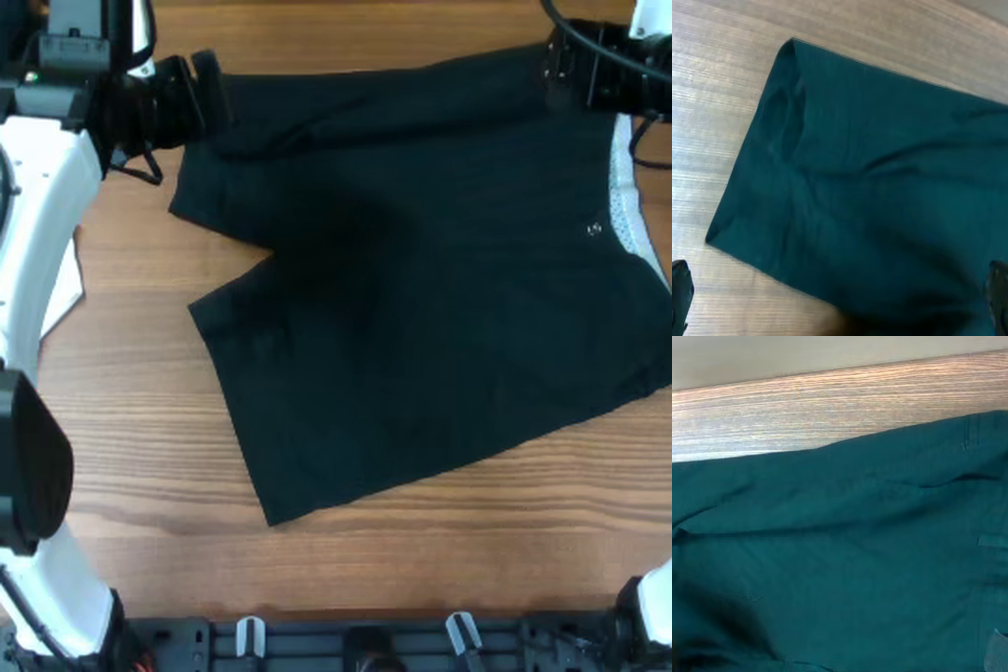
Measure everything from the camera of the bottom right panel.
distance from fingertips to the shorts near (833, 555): 25 centimeters
